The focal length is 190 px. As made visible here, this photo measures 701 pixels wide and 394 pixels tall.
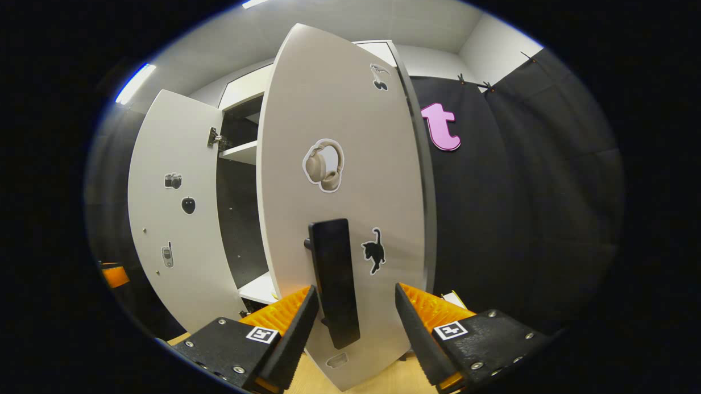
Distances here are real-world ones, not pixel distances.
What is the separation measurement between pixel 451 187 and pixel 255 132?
0.823 metres

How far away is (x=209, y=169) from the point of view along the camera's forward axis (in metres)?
0.382

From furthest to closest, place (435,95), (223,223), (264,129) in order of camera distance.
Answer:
(435,95) → (223,223) → (264,129)

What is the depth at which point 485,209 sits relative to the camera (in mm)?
627

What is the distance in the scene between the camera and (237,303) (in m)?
0.375

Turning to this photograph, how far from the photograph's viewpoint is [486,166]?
63.7 cm

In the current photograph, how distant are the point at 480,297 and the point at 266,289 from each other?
971 millimetres

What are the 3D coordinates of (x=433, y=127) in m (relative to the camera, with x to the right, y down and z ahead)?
(0.360, -0.348, 0.676)

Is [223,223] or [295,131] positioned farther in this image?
[223,223]

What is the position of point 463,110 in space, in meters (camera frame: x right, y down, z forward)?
(0.556, -0.494, 0.667)

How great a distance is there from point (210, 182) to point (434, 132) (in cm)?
84.1

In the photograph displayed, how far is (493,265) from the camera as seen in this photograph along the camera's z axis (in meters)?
0.605

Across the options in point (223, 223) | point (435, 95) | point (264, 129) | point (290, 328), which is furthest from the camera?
point (435, 95)

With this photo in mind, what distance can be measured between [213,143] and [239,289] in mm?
500

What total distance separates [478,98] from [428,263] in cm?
100.4

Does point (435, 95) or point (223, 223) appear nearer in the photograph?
point (223, 223)

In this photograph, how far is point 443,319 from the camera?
0.066 metres

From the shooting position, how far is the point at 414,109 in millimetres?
277

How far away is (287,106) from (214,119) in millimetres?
458

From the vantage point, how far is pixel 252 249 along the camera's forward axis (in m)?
0.526

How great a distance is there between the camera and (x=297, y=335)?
0.227ft

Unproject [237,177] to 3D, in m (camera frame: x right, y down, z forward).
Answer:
(-0.368, -0.074, 0.504)
